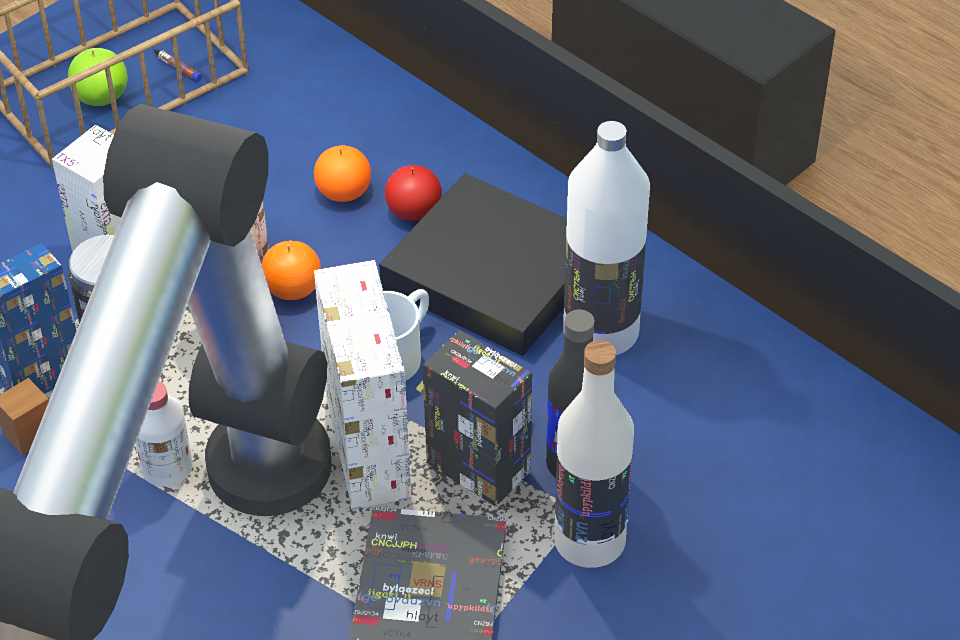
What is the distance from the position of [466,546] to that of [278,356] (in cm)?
29.3

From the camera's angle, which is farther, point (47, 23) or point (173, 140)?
point (47, 23)

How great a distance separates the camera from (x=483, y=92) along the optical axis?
267.1 centimetres

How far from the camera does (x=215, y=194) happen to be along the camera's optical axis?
177.7 cm

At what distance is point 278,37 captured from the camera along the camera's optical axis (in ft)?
9.03

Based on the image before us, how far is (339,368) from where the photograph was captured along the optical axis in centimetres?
208.3

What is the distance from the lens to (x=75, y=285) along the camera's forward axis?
2.31 m

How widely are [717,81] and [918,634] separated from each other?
140.2cm

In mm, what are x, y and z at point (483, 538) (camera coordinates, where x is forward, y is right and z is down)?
(2183, 4, 230)

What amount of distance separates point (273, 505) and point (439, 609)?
0.22 m

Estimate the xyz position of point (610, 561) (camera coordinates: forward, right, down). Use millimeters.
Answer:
(2178, 137, 254)

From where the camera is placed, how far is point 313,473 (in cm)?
221.8

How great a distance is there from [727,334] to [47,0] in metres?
1.94

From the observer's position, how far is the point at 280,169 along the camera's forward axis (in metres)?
2.58

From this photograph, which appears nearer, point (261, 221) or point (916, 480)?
point (916, 480)

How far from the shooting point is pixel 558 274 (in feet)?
7.88

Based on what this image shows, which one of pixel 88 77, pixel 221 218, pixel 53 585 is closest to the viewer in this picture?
pixel 53 585
